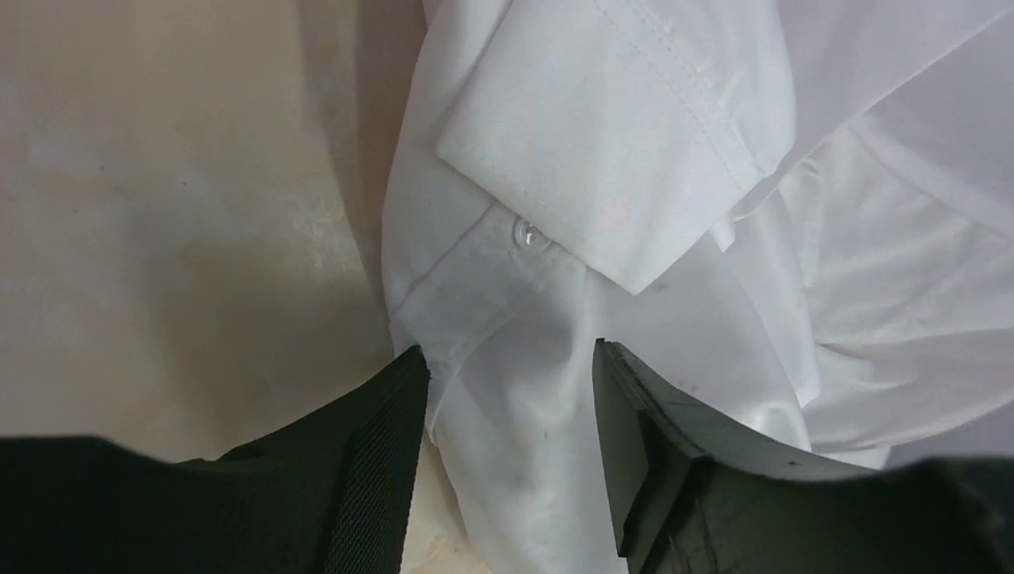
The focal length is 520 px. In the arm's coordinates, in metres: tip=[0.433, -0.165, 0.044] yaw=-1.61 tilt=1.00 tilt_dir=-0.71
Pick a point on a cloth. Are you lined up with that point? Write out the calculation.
Cloth: at (702, 178)
Spot straight below the gripper: (515, 354)
Error right in the image ≈ 0.027 m
Error up in the image ≈ 0.049 m
Image right, in the arm's axes = (cos(yaw), sin(yaw)) = (cos(-1.61), sin(-1.61)) = (-0.039, -0.999)
Image up, in the arm's axes = (-sin(yaw), cos(yaw)) = (0.999, -0.039)
Move = error right × image right + error up × image up = 0.027 × (-0.039, -0.999) + 0.049 × (0.999, -0.039) = (0.048, -0.029) m
Goal = tip + move = (0.433, -0.165) + (0.048, -0.029) = (0.481, -0.194) m
Length of the move = √(0.048² + (-0.029)²) = 0.056 m
Lined up (within 0.02 m)? 0.056 ≥ 0.02, so no
